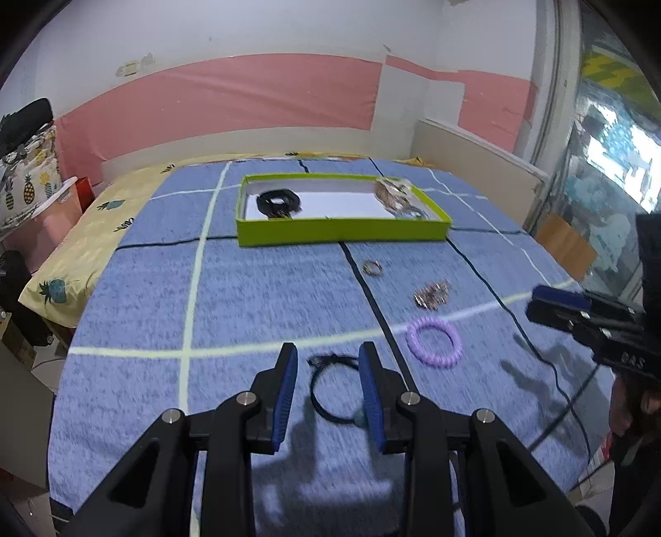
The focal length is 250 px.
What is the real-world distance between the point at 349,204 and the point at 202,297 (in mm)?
257

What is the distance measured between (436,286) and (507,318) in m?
0.095

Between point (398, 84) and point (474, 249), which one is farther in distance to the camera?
point (398, 84)

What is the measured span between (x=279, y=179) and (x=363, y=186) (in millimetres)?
142

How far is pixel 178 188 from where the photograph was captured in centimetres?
38.1

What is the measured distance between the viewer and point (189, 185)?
15.44 inches

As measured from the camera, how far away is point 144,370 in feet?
0.490

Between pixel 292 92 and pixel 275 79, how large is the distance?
0.130 meters

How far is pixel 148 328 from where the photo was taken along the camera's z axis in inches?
6.98

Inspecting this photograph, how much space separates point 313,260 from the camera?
0.264 meters

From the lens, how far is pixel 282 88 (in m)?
1.070

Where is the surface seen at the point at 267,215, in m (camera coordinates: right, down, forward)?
(-0.079, -0.092, 0.325)

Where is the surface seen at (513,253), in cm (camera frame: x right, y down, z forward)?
(31.7, -5.2, 34.6)

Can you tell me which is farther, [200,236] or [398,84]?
[398,84]

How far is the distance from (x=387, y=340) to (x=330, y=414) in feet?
0.256

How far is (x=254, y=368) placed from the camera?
169 mm

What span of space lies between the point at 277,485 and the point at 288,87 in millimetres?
1547

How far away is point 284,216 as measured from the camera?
313mm

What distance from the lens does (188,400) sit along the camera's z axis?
14.2cm

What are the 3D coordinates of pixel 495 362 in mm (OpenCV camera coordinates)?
(155, 72, 188)

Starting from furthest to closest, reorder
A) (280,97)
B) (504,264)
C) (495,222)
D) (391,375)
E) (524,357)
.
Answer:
(280,97) > (495,222) > (504,264) > (524,357) > (391,375)

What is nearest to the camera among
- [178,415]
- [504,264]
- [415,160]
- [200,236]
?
[178,415]

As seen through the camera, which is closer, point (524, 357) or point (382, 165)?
point (524, 357)
